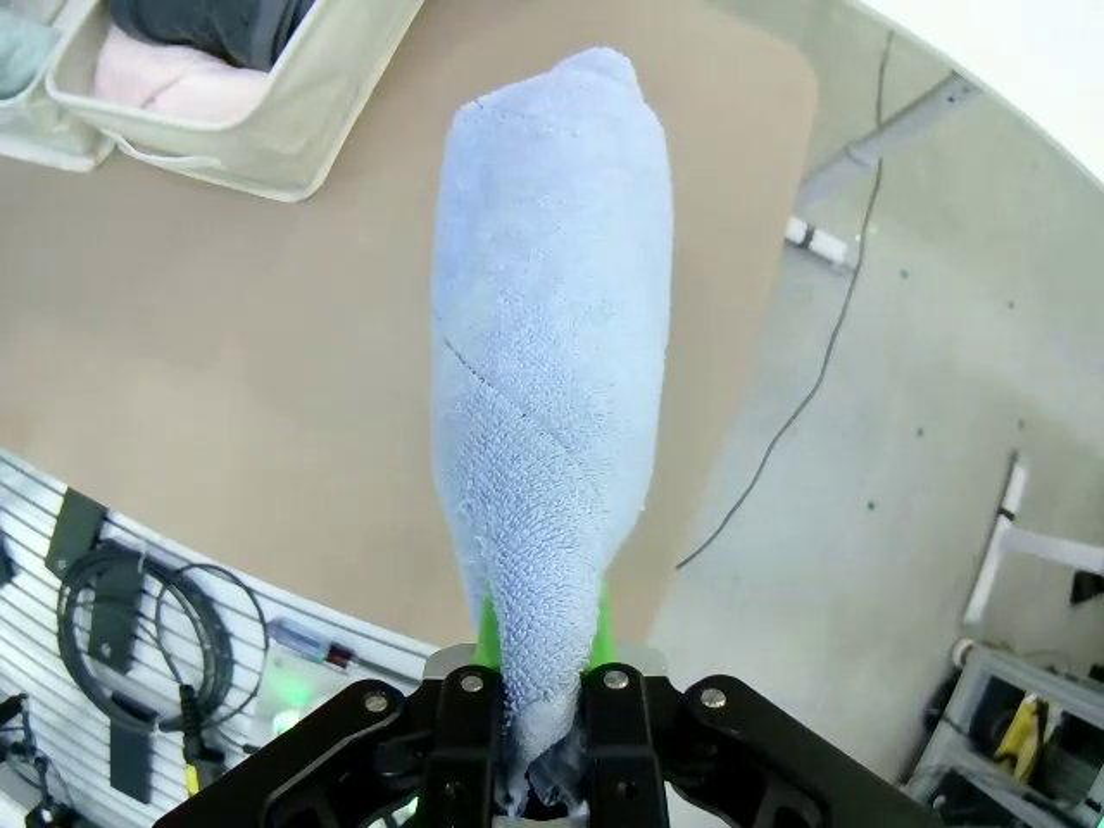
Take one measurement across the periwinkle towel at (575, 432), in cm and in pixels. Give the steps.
Actual size ≈ 4.9 cm
Edges: (434, 426), (656, 436)
Size in the image = √((656 - 434)² + (436 - 426)²) = 222 px
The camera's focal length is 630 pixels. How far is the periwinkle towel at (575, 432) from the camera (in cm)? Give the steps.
Distance from the camera = focal length · actual size / size in the image = 630 · 4.9 / 222 = 13.9 cm
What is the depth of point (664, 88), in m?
0.47
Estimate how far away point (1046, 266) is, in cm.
151.2
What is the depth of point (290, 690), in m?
0.57
